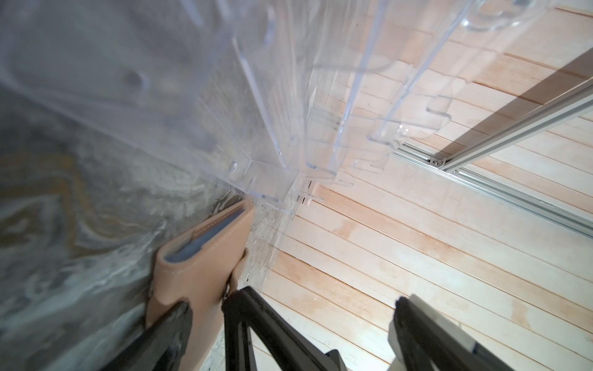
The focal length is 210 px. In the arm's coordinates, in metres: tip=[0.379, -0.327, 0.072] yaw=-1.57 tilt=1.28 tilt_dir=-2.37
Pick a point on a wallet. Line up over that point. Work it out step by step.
Wallet: at (200, 260)
Spot straight below the gripper: (203, 262)
Gap right in the picture ≈ 0.000 m
Gap up in the picture ≈ 0.004 m
Picture right, in the arm's axes = (cos(yaw), sin(yaw)) = (cos(-1.57), sin(-1.57)) = (0.001, -1.000)
Picture up, in the arm's axes = (-sin(yaw), cos(yaw)) = (1.000, 0.001)
Move = gap right × picture right + gap up × picture up = 0.000 × (0.001, -1.000) + 0.004 × (1.000, 0.001) = (0.004, 0.000) m
Target = tip + move = (0.379, -0.327) + (0.004, 0.000) = (0.383, -0.327) m
Length of the move = √(0.004² + 0.000²) = 0.004 m
Lined up to begin with (within 0.02 m)? 0.004 < 0.02, so yes
